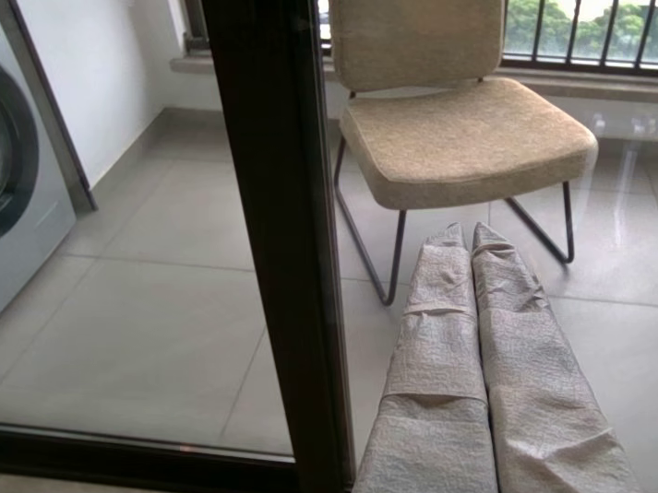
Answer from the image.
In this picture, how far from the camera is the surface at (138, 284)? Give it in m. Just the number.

1.87

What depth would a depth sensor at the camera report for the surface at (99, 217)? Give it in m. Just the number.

2.09

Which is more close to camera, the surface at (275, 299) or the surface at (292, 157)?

surface at (292, 157)

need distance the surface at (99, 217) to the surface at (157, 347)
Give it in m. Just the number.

0.61

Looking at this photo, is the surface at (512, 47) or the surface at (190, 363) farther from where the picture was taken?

surface at (512, 47)

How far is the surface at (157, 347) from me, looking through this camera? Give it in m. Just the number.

1.68

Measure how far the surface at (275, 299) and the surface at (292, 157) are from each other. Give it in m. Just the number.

0.23

